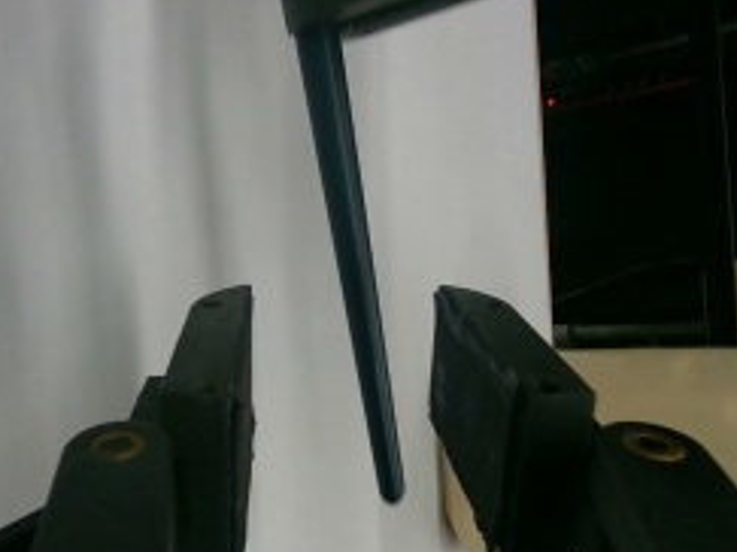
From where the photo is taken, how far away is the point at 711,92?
48.05 inches

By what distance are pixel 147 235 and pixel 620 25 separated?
1792 millimetres

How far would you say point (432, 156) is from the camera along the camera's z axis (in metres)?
0.296

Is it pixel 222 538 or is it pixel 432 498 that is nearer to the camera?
pixel 222 538

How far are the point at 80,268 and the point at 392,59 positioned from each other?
179 millimetres

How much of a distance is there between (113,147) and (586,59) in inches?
76.90

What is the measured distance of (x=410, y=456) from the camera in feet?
0.822

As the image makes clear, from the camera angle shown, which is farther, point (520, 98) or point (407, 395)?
point (520, 98)

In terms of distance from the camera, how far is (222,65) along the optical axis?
0.563 feet

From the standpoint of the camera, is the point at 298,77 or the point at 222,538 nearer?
the point at 222,538

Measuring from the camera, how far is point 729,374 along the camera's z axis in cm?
22.9

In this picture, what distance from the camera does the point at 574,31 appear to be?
169.5cm

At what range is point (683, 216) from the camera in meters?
1.908

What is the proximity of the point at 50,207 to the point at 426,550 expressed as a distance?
0.644 ft

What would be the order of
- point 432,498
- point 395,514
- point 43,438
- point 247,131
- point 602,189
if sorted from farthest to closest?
point 602,189
point 432,498
point 395,514
point 247,131
point 43,438

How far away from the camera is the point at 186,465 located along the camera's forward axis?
0.068 metres

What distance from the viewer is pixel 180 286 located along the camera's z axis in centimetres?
15.0

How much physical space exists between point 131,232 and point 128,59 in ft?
0.128

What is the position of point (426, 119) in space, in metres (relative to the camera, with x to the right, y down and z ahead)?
(0.024, -0.067, 0.293)

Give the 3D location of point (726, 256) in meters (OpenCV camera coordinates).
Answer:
(0.547, -0.029, 1.093)

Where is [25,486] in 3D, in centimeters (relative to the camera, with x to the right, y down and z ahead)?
(-6.2, 3.8, 11.0)

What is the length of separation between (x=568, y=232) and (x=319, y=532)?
1.976 metres

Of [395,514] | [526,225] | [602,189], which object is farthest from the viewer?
[602,189]
